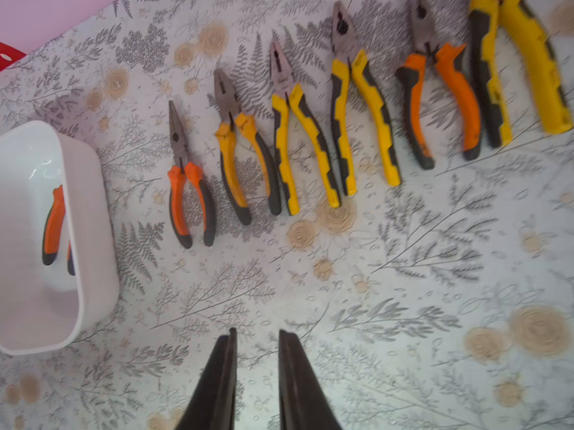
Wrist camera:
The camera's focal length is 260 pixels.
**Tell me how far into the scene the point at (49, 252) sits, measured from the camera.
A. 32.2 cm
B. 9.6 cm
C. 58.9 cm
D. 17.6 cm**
A

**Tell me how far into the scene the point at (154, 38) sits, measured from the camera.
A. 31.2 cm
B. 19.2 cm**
A

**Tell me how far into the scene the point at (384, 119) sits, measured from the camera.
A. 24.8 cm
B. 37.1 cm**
A

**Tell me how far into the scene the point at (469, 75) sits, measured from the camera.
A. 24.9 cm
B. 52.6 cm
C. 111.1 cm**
A

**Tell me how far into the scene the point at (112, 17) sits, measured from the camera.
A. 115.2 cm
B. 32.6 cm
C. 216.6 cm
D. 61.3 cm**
B

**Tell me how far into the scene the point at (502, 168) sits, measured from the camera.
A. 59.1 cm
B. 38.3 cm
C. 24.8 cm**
C

